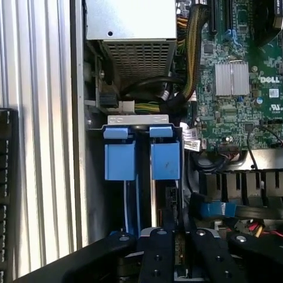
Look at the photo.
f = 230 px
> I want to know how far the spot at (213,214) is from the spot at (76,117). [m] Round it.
0.14m
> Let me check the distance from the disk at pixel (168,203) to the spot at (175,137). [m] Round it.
0.05m
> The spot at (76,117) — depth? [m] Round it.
0.16m
